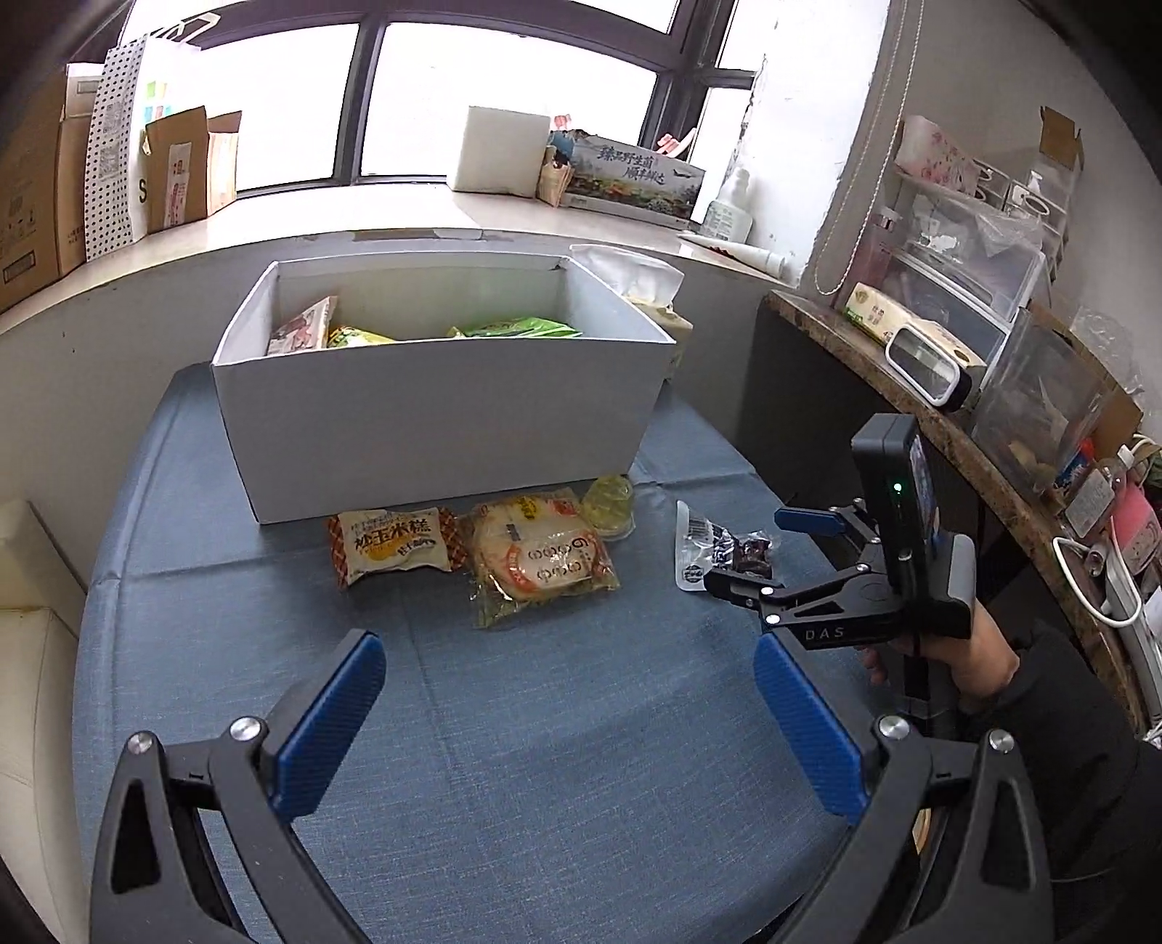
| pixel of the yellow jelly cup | x=611, y=503 |
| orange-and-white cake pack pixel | x=389, y=543 |
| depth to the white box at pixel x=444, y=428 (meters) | 0.258 |
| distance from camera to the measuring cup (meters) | Can't see any measuring cup. |
